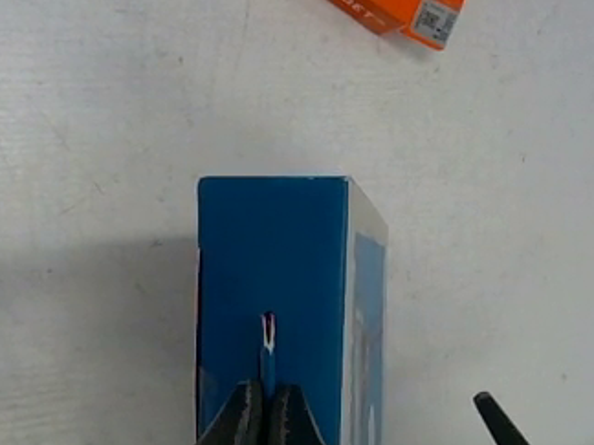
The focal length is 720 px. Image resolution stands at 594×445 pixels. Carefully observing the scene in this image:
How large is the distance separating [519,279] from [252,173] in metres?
0.168

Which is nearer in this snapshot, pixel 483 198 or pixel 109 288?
pixel 109 288

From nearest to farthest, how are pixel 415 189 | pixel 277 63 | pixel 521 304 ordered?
pixel 277 63
pixel 415 189
pixel 521 304

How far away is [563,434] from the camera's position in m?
0.418

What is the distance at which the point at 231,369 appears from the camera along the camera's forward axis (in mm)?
157

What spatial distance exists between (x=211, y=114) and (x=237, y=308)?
0.183 meters

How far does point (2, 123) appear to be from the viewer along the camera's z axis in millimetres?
290

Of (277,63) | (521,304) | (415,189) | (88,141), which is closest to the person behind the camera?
(88,141)

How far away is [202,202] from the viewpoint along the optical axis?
0.528 feet

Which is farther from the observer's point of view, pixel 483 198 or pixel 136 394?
pixel 483 198

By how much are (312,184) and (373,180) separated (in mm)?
206

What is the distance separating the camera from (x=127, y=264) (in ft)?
1.019

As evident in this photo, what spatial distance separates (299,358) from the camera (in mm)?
154

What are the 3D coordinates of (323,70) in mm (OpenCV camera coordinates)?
(12, -70, 349)

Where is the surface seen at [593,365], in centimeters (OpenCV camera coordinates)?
(17.9, 8.6, 42.7)

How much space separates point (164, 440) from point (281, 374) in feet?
0.606

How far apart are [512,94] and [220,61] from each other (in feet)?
0.537

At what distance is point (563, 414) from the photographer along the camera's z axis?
41.8 cm

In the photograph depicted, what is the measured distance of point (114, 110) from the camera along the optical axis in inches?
12.15

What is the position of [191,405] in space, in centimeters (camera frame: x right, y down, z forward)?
(-4.8, 8.4, 32.2)

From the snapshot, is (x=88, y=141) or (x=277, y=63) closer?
(x=88, y=141)

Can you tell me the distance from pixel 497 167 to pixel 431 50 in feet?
0.236

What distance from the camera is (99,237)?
1.003 ft
